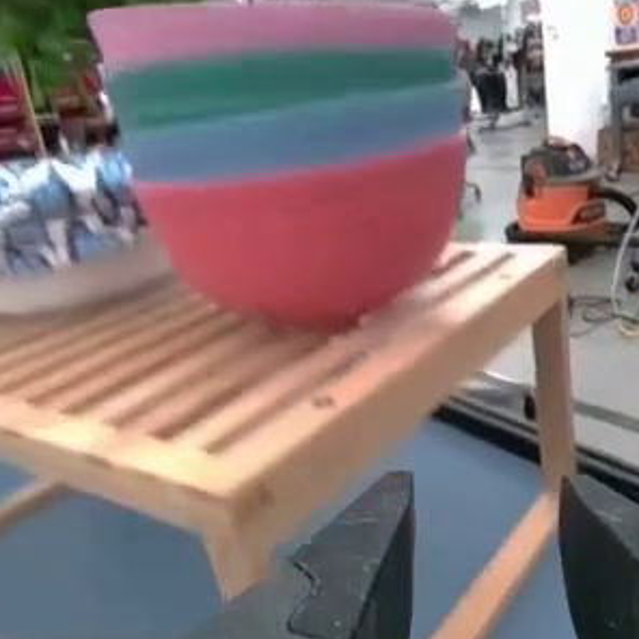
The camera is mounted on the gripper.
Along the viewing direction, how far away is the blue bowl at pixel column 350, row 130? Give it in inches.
Somewhere near 9.9 inches.
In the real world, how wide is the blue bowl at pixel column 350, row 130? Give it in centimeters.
Probably around 2.0 centimeters.
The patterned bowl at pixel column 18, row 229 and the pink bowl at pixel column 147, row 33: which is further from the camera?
I think the patterned bowl.
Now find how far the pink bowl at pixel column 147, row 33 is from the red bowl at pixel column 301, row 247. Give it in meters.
It comes to 0.089 meters.
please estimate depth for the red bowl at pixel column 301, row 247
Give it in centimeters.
26.8 centimeters, roughly.
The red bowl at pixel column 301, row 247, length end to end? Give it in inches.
It comes to about 4.7 inches.
